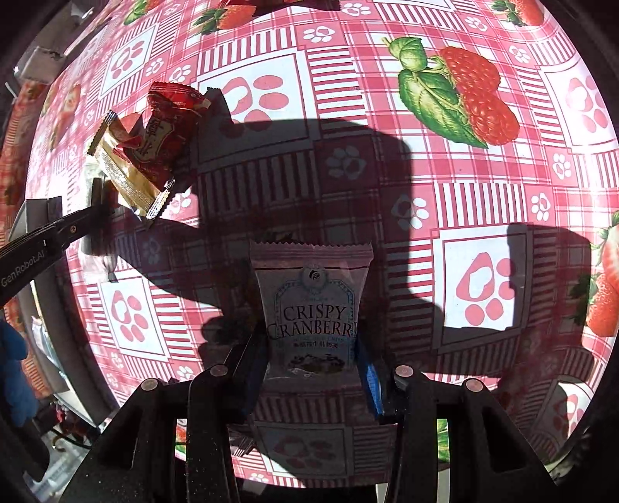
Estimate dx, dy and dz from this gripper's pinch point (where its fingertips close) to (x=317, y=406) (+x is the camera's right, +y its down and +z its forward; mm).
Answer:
(4, 61, 17)

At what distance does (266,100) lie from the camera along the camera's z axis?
0.112 metres

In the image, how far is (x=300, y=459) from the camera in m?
0.158

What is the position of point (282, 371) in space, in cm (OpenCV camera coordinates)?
(-1.3, 4.9, 10.4)

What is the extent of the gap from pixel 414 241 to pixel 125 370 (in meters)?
0.273

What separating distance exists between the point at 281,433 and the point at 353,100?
234 millimetres

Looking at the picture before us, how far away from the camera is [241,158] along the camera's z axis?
0.391 feet

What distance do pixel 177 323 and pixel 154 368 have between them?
6.5 cm

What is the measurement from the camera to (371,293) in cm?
12.5

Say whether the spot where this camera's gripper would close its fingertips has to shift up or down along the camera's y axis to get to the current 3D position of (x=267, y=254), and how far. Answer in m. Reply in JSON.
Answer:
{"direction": "up", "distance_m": 0.042}

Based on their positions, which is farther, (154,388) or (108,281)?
(108,281)

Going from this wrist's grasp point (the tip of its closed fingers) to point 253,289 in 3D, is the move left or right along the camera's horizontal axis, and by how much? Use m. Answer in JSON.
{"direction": "left", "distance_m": 0.033}

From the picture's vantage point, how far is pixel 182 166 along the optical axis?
0.124 meters

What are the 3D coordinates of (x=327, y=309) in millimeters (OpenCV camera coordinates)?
(7, 18, 98)

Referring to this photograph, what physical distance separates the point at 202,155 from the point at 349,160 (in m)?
0.087

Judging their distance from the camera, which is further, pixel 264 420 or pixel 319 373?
pixel 264 420

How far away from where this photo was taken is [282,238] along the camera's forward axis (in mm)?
124

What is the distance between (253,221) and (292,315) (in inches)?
2.24

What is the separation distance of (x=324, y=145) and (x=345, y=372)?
114 mm

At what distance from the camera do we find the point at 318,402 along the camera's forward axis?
5.71 inches

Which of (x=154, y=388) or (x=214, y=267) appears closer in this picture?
(x=154, y=388)

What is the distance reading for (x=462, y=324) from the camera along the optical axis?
12.1cm

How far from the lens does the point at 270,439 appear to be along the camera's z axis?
0.156m

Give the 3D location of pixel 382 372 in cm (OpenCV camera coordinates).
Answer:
(2.6, 3.7, 7.5)

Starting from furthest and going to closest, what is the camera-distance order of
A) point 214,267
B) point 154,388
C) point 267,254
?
point 214,267, point 267,254, point 154,388

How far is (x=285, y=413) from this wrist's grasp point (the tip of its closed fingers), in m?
0.077

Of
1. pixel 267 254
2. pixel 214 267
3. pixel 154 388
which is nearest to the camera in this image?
pixel 154 388
